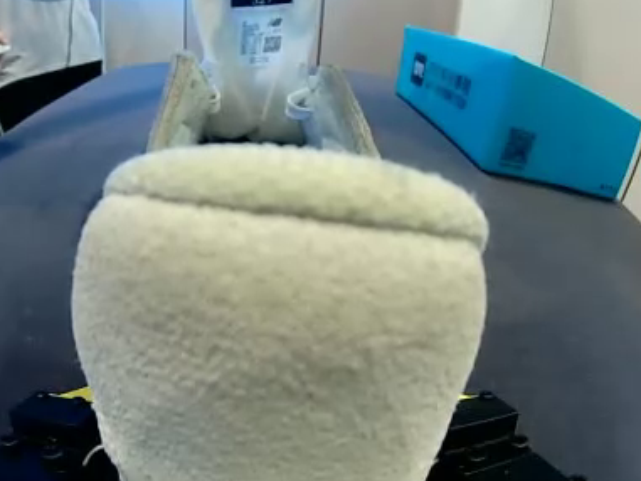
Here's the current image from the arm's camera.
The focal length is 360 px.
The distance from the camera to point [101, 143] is 31.9 centimeters.
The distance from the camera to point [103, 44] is 138.5 centimeters.
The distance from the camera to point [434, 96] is 49.0 centimeters.
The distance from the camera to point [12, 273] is 15.7 centimeters.
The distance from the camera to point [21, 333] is 12.8 centimeters.
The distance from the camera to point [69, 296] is 15.5 centimeters.
